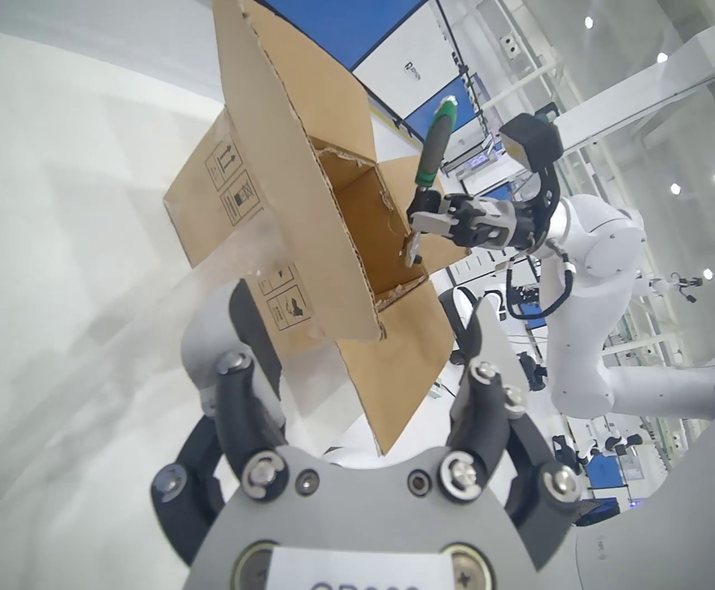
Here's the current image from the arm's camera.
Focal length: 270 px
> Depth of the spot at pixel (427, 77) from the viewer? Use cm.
307.8cm
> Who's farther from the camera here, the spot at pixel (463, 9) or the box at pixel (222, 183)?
The spot at pixel (463, 9)
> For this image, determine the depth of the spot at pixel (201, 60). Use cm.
134.0cm
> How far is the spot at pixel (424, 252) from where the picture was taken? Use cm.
46.5cm
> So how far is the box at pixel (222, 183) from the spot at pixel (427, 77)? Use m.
3.869m
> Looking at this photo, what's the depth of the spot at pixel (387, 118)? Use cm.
346.9cm
